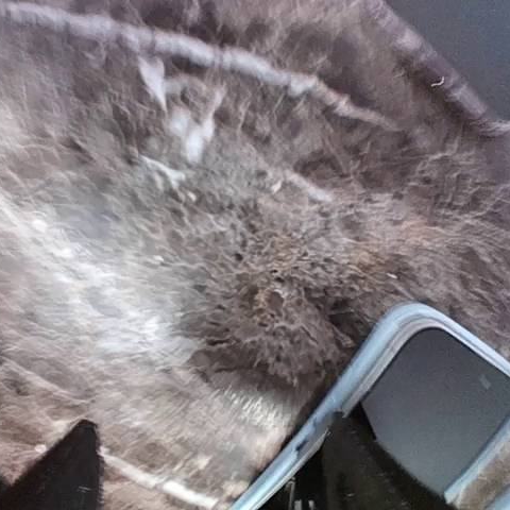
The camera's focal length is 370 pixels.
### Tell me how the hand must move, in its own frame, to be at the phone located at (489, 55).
100 mm to the right, 113 mm up and 53 mm forward

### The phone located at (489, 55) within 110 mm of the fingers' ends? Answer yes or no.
no

